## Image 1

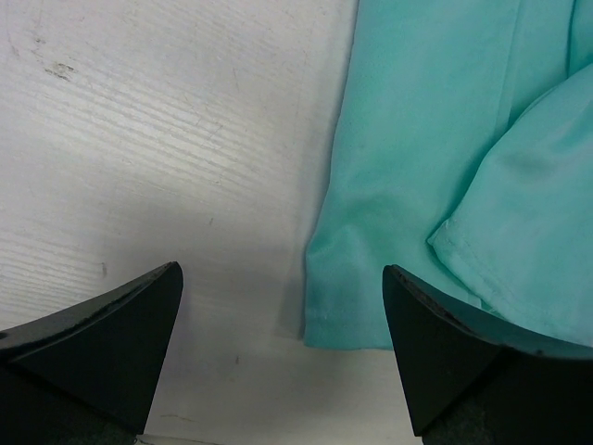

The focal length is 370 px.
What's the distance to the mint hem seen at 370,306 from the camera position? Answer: Maybe 18.5 centimetres.
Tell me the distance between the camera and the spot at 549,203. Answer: 22.3 centimetres or so.
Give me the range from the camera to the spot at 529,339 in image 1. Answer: The spot at 529,339 in image 1 sits about 7.2 centimetres away.
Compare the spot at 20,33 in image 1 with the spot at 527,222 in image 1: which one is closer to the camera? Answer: That's the spot at 20,33 in image 1.
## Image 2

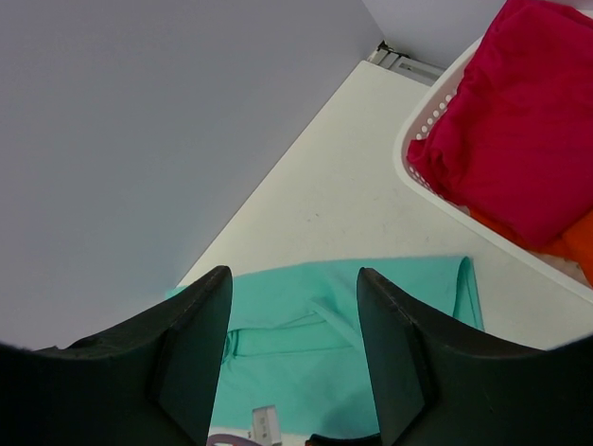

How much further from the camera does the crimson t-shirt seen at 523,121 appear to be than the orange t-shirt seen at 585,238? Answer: Approximately 5.1 centimetres.
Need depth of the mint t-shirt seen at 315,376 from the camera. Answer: 48.4 centimetres or so.
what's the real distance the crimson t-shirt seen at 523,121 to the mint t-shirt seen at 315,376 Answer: Just about 38.1 centimetres.
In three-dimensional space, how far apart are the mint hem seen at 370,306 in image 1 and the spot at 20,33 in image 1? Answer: About 18.8 centimetres, straight-line.
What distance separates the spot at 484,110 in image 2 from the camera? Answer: Looks like 40.2 centimetres.
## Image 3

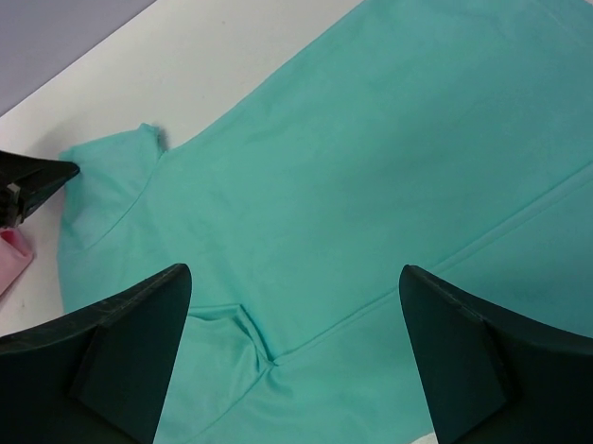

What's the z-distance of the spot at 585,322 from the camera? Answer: Its depth is about 24.8 centimetres.
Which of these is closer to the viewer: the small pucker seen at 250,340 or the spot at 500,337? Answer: Looks like the spot at 500,337.
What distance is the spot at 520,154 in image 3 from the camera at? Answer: Its depth is about 27.7 centimetres.
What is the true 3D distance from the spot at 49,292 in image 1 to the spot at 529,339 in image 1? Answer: Around 16.3 centimetres, point to point.
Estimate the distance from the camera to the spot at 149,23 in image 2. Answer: Its depth is about 48.7 centimetres.
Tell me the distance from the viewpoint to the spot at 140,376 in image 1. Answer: Depth: 11.0 centimetres.
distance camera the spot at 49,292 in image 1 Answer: The spot at 49,292 in image 1 sits about 14.6 centimetres away.
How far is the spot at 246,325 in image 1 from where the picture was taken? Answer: I'd estimate 17.2 centimetres.
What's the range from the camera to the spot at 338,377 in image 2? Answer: 46.3 centimetres, roughly.
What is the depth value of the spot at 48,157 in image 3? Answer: It's roughly 48.2 centimetres from the lens.
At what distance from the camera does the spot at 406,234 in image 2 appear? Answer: Looks like 48.3 centimetres.
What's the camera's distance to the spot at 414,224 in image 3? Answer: It's 30.0 centimetres away.
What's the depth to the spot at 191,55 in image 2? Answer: Somewhere near 53.5 centimetres.
